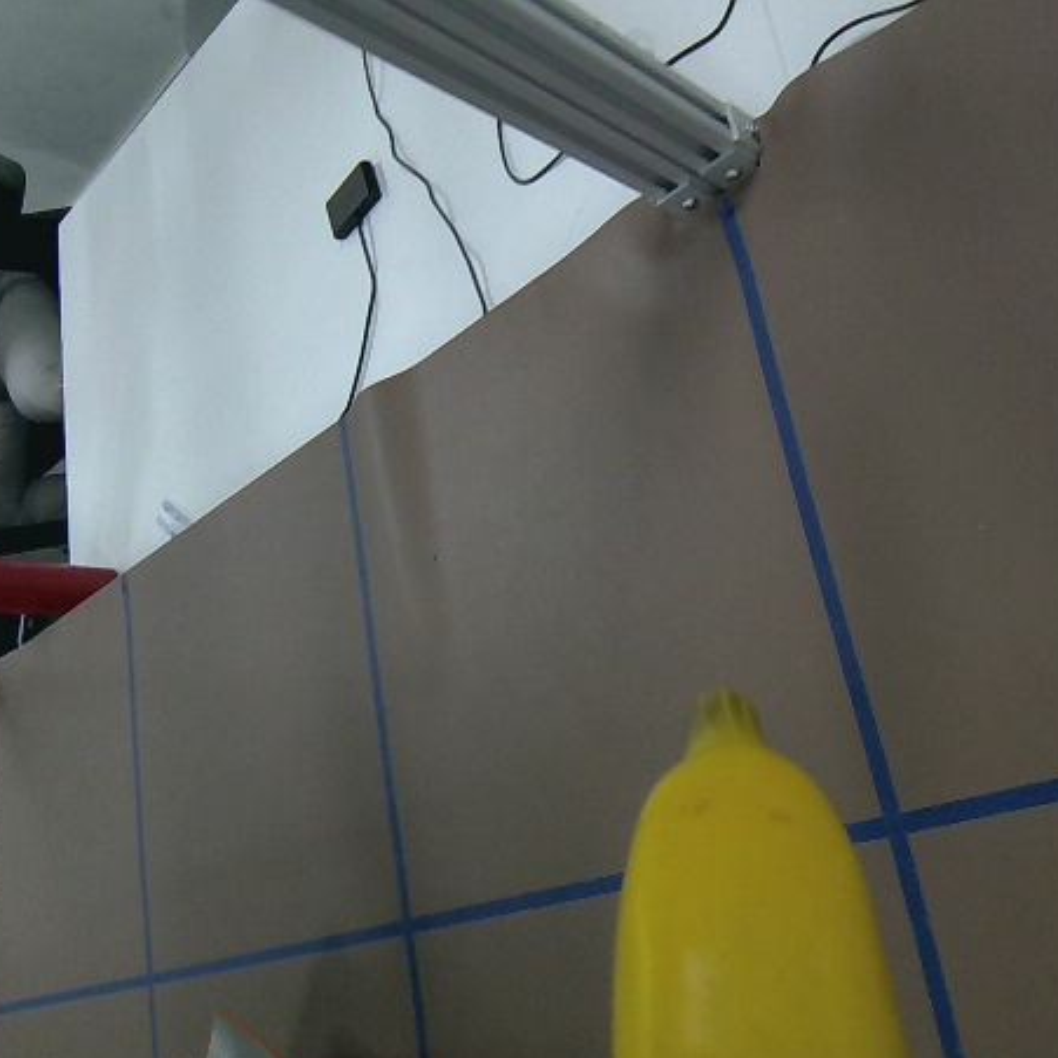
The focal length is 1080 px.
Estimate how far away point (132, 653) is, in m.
1.084
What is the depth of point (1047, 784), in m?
0.482
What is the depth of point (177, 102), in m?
1.390
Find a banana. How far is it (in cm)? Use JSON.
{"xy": [758, 1016], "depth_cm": 12.2}
